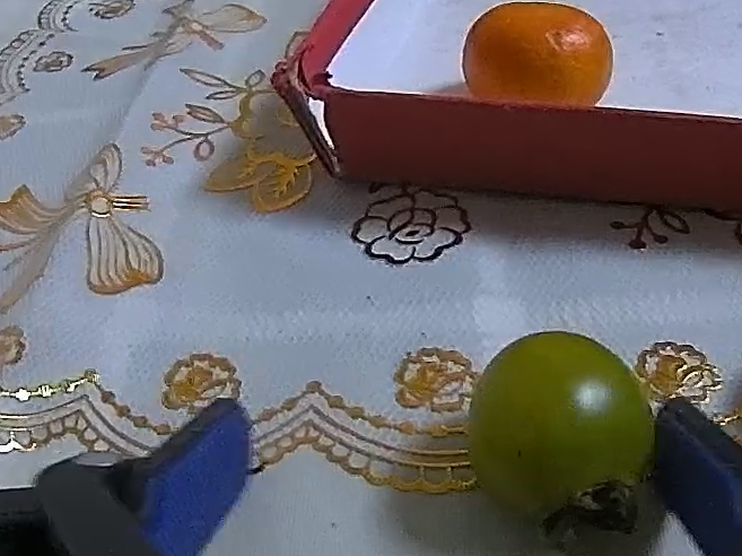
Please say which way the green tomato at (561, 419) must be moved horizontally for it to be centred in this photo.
left
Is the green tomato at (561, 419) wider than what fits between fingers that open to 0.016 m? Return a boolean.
true
